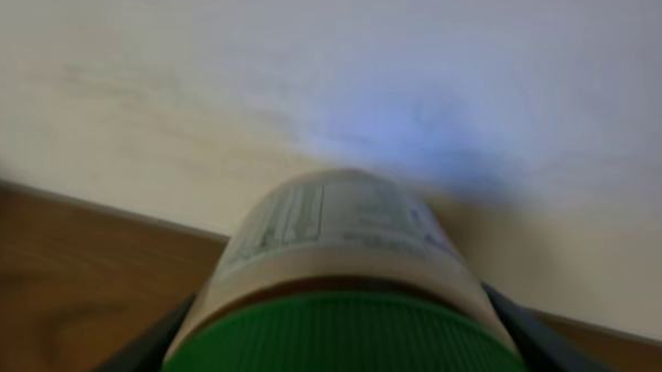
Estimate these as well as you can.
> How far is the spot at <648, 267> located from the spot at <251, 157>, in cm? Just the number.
23
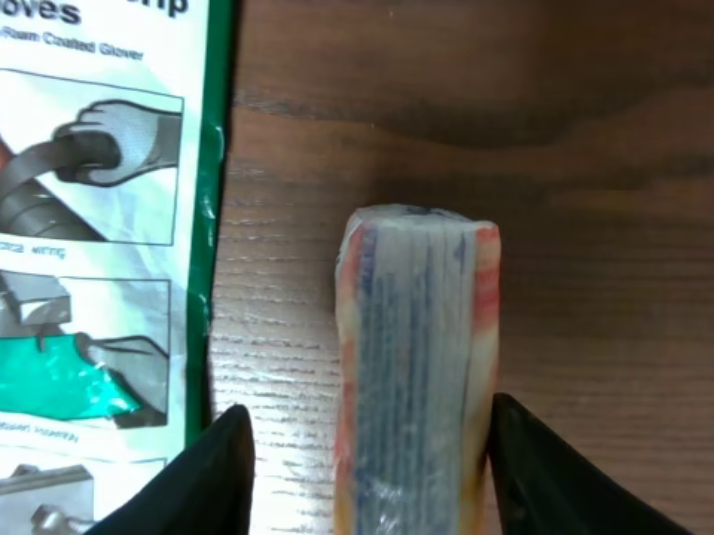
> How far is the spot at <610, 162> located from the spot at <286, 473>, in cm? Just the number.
13
